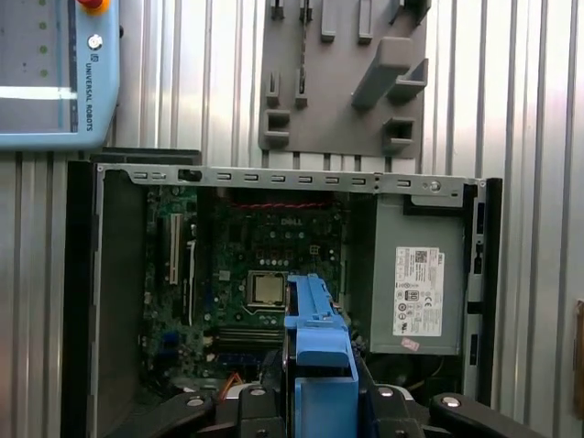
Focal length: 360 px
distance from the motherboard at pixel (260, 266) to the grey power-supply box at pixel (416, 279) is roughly 201mm
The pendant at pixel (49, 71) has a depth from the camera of 429mm.
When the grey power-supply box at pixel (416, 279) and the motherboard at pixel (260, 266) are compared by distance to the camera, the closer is the grey power-supply box.
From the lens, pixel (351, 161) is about 467mm away.
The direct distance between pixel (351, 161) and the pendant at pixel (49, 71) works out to 380mm.
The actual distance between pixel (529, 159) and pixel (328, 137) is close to 266mm.
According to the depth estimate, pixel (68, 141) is 424mm from the camera.
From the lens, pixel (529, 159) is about 473mm away.
